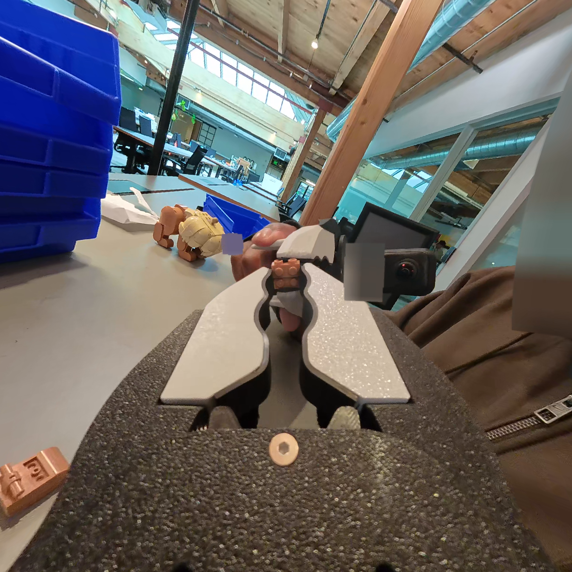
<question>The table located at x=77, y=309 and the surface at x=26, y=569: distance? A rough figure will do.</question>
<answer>24 cm</answer>
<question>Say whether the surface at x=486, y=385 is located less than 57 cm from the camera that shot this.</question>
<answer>Yes</answer>
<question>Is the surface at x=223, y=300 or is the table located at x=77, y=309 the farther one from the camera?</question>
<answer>The table located at x=77, y=309</answer>
